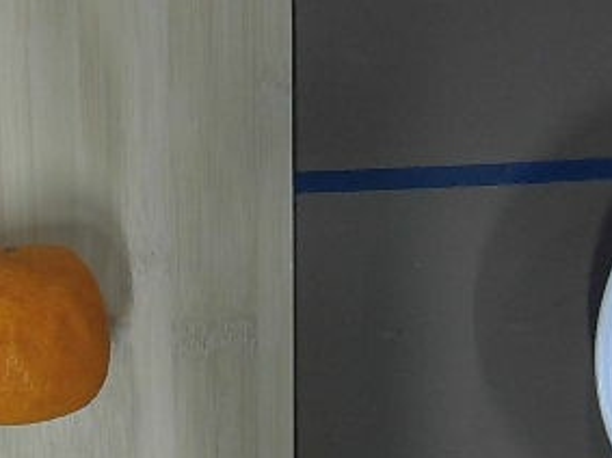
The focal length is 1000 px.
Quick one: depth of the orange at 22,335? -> 36.6 cm
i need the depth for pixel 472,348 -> 48.5 cm
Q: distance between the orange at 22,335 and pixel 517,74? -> 25.0 cm
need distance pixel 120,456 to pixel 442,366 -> 15.7 cm
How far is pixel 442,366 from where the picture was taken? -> 48.4 cm
